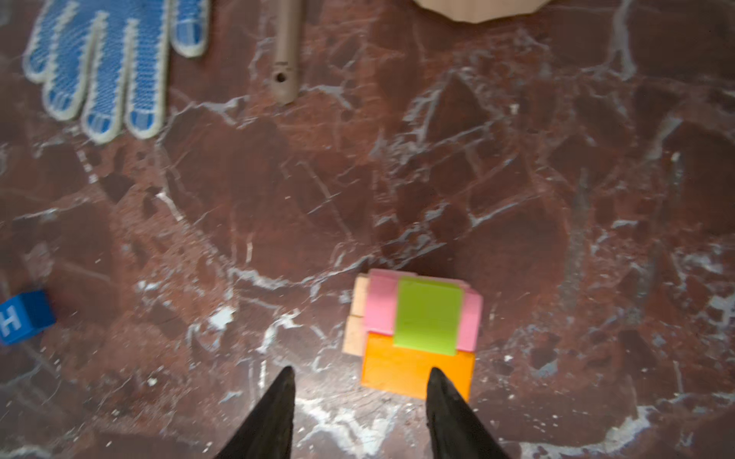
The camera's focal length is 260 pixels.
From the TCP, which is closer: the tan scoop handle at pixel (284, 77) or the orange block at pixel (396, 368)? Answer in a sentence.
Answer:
The orange block — that one's closer.
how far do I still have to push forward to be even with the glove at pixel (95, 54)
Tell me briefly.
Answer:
Something like 17.7 centimeters.
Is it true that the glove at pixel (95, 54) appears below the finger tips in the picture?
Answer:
No.
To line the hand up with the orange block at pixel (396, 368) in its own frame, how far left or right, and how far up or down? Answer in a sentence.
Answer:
To center the orange block at pixel (396, 368) on the tool axis, the gripper moves 2.2 centimeters to the right and 3.8 centimeters down.
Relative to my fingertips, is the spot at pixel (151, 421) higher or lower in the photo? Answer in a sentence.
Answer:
In the photo, the spot at pixel (151, 421) appears lower than the fingertips.
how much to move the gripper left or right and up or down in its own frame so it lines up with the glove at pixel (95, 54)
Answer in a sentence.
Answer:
The alignment correction needed for the glove at pixel (95, 54) in the gripper frame is 19.9 centimeters to the left and 11.2 centimeters up.
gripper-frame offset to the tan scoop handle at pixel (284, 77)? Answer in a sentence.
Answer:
It's 5.0 centimeters to the left, 9.6 centimeters up and 15.0 centimeters forward.
